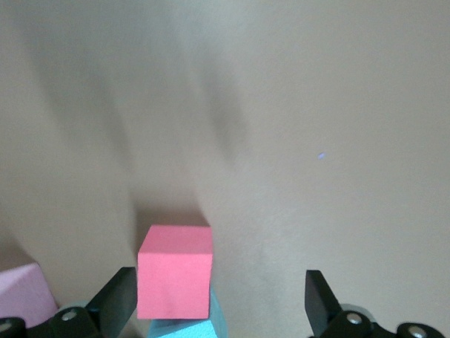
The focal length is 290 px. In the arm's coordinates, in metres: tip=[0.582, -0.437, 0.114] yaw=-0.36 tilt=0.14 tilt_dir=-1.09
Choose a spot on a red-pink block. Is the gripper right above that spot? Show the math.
Red-pink block: at (175, 253)
Going straight down, the gripper lands at: (216, 216)
Error right in the image ≈ -0.032 m
Error up in the image ≈ -0.006 m
Image right, in the arm's axes = (cos(yaw), sin(yaw)) = (cos(-0.36), sin(-0.36)) = (0.936, -0.352)
Image up, in the arm's axes = (-sin(yaw), cos(yaw)) = (0.352, 0.936)
Move = error right × image right + error up × image up = -0.032 × (0.936, -0.352) + (-0.006) × (0.352, 0.936) = (-0.032, 0.006) m
New position = tip + move = (0.582, -0.437) + (-0.032, 0.006) = (0.550, -0.431) m
Distance to move = √((-0.032)² + 0.006²) = 0.033 m
Lined up (within 0.02 m)? 0.033 ≥ 0.02, so no
